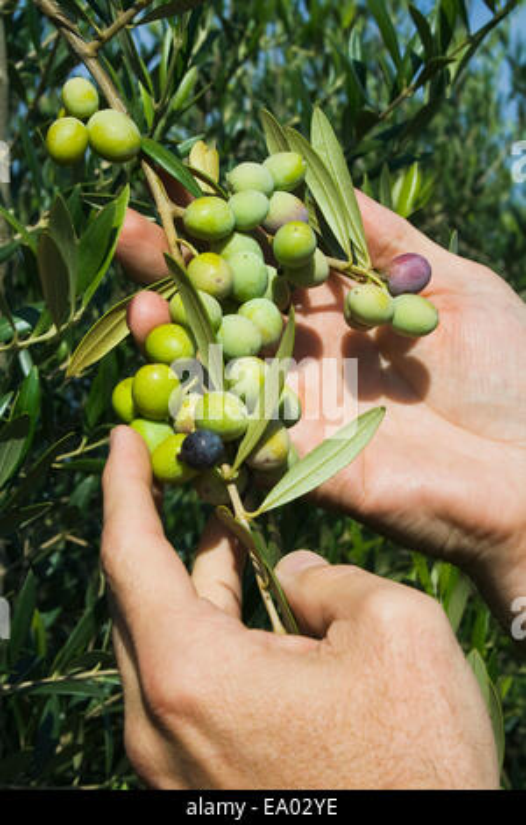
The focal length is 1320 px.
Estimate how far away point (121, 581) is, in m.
0.424
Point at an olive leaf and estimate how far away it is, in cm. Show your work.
Pixel: (269, 394)
Endpoints: (234, 471), (293, 308)
Span in pixels = sqrt((293 - 234)^2 + (471 - 308)^2) = 173 px
Real span ≈ 5.6 cm
Distance = focal length * real span / span in pixels = 1320 * 5.6 / 173 = 42.7 cm
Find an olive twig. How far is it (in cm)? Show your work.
Pixel: (255, 559)
Endpoints: (223, 466), (279, 634)
Span in pixels = sqrt((279 - 223)^2 + (634 - 466)^2) = 177 px
Real span ≈ 5.9 cm
Distance = focal length * real span / span in pixels = 1320 * 5.9 / 177 = 44.0 cm
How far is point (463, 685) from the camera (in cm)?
41.1
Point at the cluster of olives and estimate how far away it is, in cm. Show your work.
Pixel: (235, 325)
Endpoints: (183, 483), (281, 153)
Span in pixels = sqrt((281 - 183)^2 + (483 - 153)^2) = 344 px
Real span ≈ 11.7 cm
Distance = focal length * real span / span in pixels = 1320 * 11.7 / 344 = 44.9 cm
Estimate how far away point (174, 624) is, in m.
0.410
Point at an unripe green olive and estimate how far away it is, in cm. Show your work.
Pixel: (155, 390)
Endpoints: (155, 420), (156, 364)
Span in pixels = sqrt((156 - 155)^2 + (420 - 364)^2) = 56 px
Real span ≈ 1.8 cm
Distance = focal length * real span / span in pixels = 1320 * 1.8 / 56 = 42.4 cm
